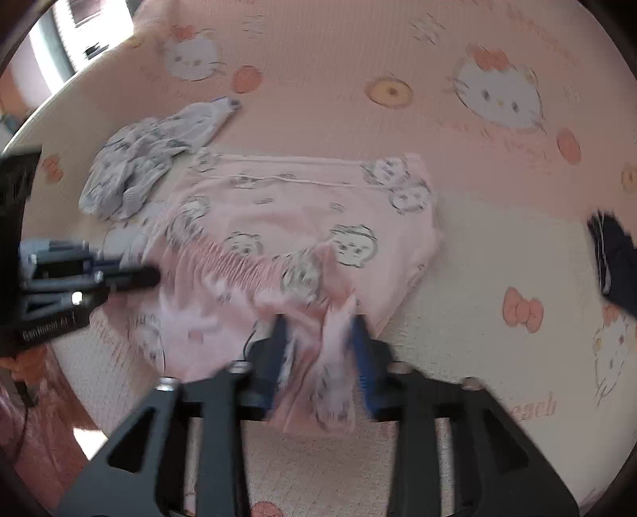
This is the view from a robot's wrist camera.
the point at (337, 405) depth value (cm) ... 11.5
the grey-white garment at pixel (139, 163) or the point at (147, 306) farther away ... grey-white garment at pixel (139, 163)
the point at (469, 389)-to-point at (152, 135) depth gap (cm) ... 22.5
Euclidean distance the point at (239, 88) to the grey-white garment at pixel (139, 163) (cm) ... 21.1
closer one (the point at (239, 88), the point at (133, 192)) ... point at (133, 192)
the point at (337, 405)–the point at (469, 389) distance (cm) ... 7.4
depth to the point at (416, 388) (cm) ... 6.6
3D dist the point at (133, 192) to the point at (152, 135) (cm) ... 12.6
